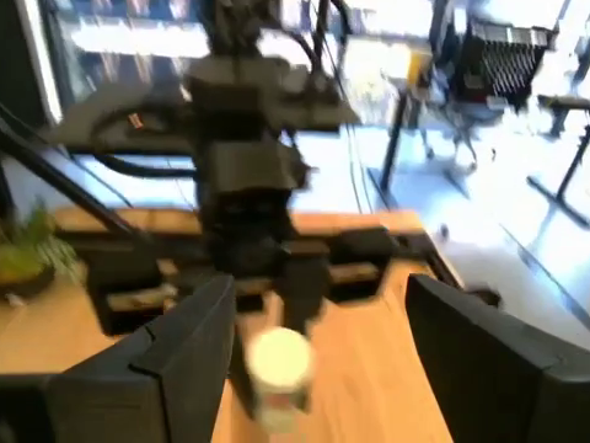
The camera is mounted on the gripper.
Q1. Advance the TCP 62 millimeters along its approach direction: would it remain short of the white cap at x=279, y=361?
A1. no

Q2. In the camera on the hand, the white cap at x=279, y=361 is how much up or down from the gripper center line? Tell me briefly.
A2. 57 millimeters down in the wrist view.

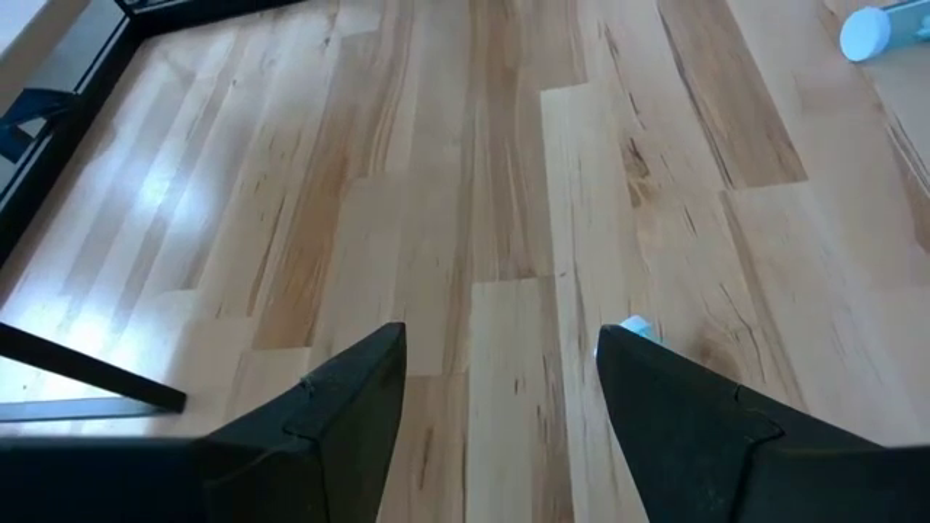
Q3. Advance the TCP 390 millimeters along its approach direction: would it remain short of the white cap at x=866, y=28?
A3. no

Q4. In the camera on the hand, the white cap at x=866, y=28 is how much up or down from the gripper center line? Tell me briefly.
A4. 90 millimeters up in the wrist view.

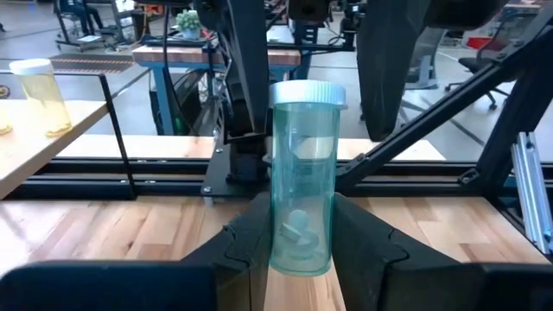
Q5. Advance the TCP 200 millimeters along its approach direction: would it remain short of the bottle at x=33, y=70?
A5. no

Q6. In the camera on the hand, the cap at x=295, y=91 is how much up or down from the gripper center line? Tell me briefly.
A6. 45 millimeters up in the wrist view.

